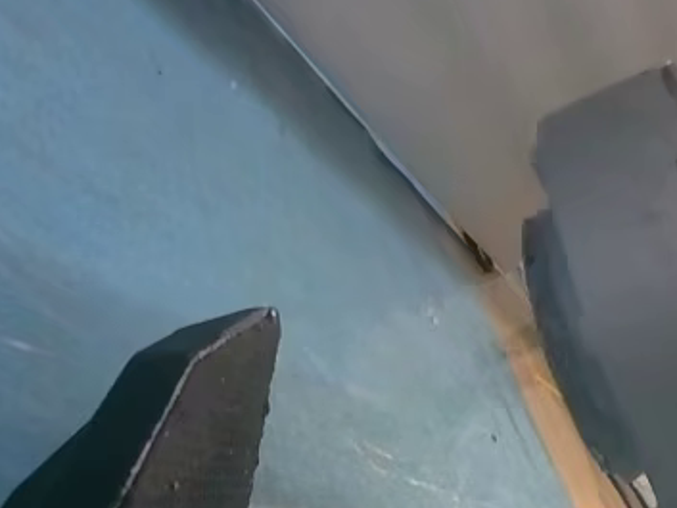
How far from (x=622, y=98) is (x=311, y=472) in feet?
0.617

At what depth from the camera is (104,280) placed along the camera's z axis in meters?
0.222

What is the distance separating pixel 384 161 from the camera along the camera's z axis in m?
0.729

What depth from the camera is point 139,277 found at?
24.0cm

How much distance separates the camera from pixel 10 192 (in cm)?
21.0

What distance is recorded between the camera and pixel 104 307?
8.43 inches

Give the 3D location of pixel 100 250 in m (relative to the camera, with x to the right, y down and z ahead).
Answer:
(-0.068, -0.001, 0.231)

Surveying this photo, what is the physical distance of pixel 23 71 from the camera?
0.252 meters

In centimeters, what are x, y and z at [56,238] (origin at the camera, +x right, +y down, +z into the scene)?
(-7.4, -0.4, 21.4)

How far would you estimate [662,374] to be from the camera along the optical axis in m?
0.103

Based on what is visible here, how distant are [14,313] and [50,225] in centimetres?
4.0

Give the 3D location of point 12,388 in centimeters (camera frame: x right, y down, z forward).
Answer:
(-6.7, 2.8, 16.8)

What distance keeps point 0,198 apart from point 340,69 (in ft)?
1.580

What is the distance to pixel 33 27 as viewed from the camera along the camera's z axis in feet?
0.900

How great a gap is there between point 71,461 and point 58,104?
0.693ft

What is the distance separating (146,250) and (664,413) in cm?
18.6

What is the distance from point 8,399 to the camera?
0.543 feet

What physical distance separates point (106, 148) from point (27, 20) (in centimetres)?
5.2
